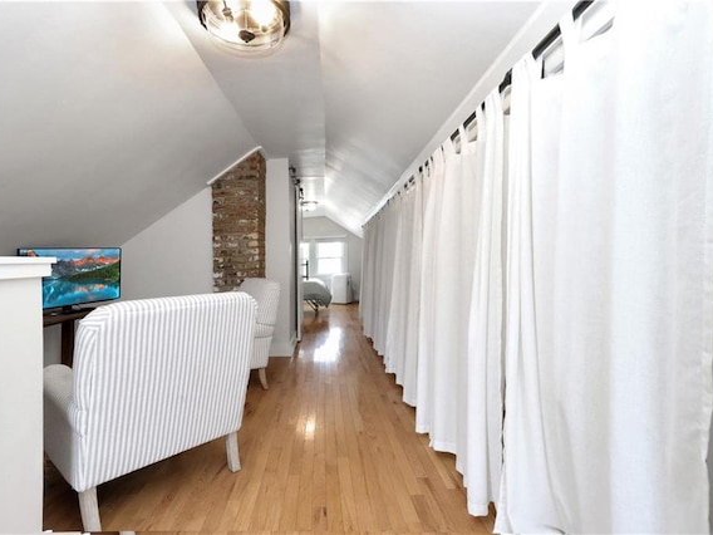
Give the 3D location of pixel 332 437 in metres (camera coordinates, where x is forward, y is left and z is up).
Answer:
(2.01, 0.15, -1.04)

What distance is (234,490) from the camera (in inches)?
59.4

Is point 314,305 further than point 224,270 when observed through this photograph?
Yes

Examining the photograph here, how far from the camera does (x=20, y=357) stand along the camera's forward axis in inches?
31.7

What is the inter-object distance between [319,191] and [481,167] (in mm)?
4745

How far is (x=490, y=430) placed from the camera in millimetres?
1385

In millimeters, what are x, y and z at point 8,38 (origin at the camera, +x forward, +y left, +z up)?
(1205, 1323, 869)

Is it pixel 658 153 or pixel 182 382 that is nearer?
pixel 658 153

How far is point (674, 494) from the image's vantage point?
2.48 feet

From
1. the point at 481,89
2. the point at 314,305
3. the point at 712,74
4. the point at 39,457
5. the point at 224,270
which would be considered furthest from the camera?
the point at 314,305

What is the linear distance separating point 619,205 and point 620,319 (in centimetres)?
27

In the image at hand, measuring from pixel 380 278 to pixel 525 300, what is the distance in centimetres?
290

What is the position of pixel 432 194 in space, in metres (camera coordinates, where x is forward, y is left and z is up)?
(2.08, -0.47, 0.46)

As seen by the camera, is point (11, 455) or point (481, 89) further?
point (481, 89)

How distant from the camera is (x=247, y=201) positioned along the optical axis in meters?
3.46

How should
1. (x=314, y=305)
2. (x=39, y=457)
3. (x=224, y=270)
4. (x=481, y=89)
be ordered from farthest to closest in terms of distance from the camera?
(x=314, y=305)
(x=224, y=270)
(x=481, y=89)
(x=39, y=457)

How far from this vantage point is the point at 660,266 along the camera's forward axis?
0.76 metres

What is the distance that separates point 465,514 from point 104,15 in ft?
8.41

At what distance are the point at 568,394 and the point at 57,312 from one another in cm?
335

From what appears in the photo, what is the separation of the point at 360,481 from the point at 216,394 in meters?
0.81

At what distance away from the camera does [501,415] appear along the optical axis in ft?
4.46

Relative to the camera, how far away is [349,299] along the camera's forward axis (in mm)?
8639

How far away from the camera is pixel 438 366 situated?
1866mm
